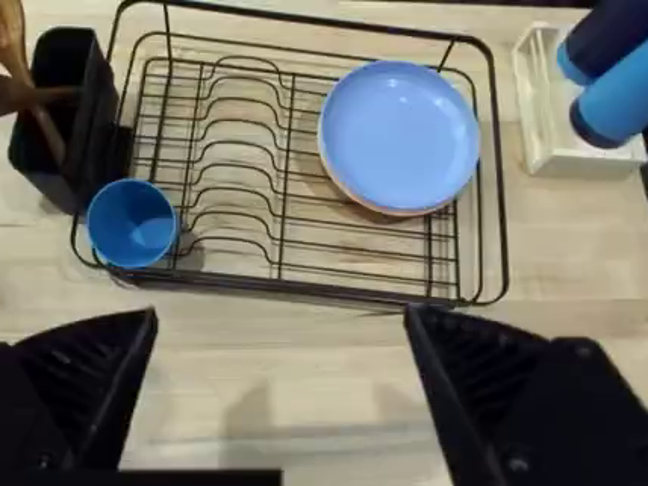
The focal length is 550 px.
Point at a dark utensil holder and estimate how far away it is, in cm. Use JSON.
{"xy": [70, 62], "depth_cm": 54.0}
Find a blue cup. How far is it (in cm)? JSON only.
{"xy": [130, 218], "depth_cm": 54.8}
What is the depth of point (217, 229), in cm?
60.2
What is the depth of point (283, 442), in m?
0.54
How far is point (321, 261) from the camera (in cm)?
60.0
